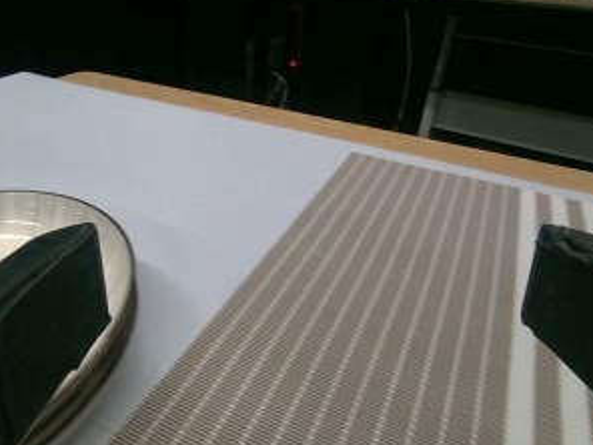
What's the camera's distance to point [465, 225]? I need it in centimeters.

About 32.7 centimeters from the camera.

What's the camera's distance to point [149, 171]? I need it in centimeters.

About 37.6 centimeters from the camera.

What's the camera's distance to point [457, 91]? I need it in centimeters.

About 158.6 centimeters from the camera.

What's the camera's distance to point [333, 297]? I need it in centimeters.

About 25.8 centimeters from the camera.

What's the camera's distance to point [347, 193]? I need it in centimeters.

About 36.0 centimeters from the camera.

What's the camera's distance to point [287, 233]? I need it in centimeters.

About 31.0 centimeters from the camera.

